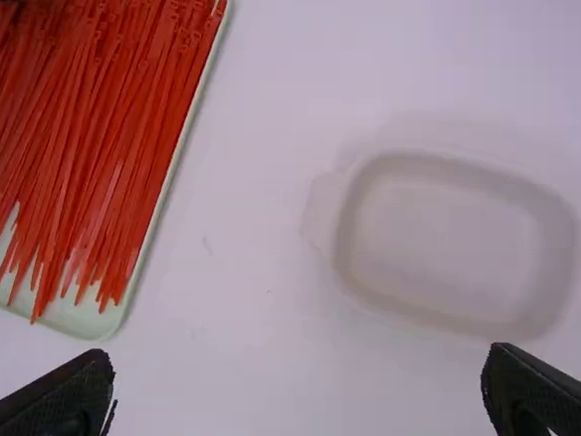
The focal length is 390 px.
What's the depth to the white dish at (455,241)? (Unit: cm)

33.4cm

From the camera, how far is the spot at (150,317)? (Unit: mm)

363mm

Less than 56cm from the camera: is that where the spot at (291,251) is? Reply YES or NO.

YES

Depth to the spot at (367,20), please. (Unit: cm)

37.5cm

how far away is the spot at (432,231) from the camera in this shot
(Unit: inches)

13.3in

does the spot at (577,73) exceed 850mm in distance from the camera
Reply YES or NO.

NO

